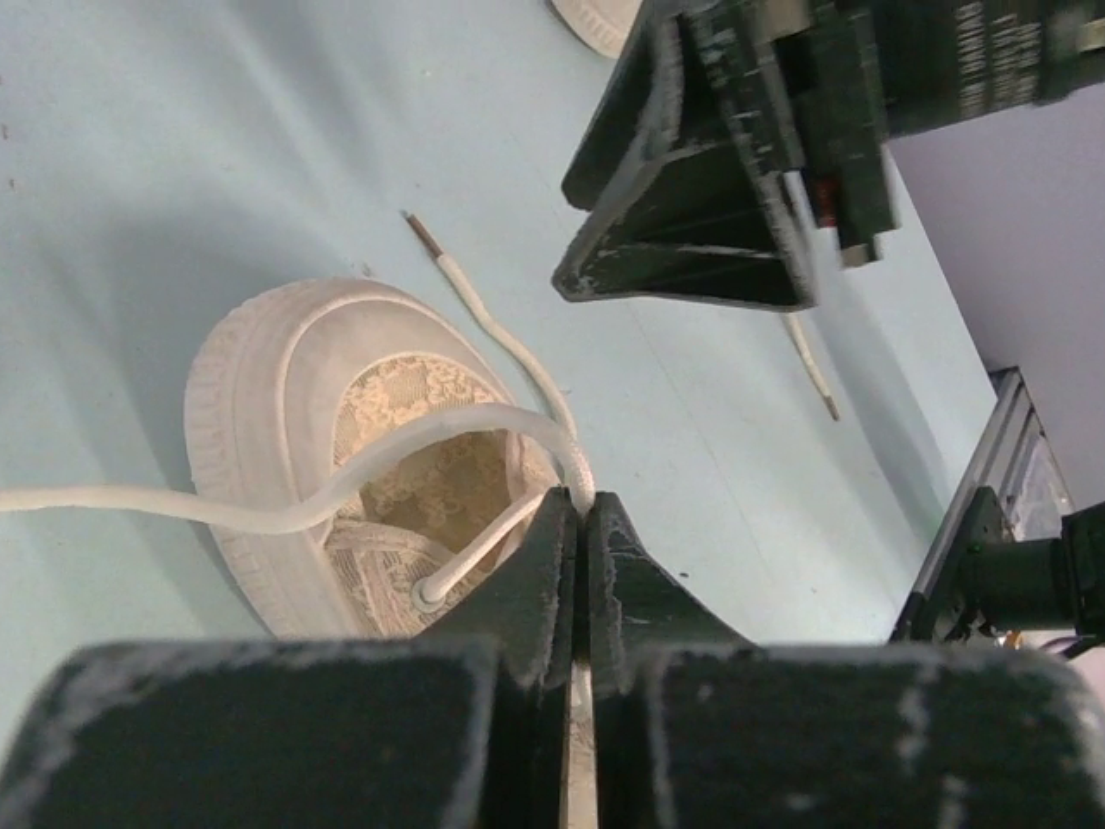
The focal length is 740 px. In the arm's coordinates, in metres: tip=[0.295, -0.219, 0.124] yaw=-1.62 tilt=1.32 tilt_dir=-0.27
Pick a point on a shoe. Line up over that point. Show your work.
Shoe: pixel (599, 33)
Going straight down, the gripper lands at: (422, 547)
Error right in the picture ≈ 0.096 m
Error up in the picture ≈ 0.278 m
Picture right, in the arm's axes = (cos(yaw), sin(yaw)) = (cos(-1.62), sin(-1.62)) = (-0.049, -0.999)
Picture up, in the arm's axes = (-sin(yaw), cos(yaw)) = (0.999, -0.049)
Move = error right × picture right + error up × picture up = 0.096 × (-0.049, -0.999) + 0.278 × (0.999, -0.049) = (0.273, -0.110) m
New position = tip + move = (0.295, -0.219) + (0.273, -0.110) = (0.568, -0.329) m
Length of the move = √(0.273² + (-0.110)²) = 0.294 m
Lined up before the move (within 0.02 m)? 0.294 ≥ 0.02, so no
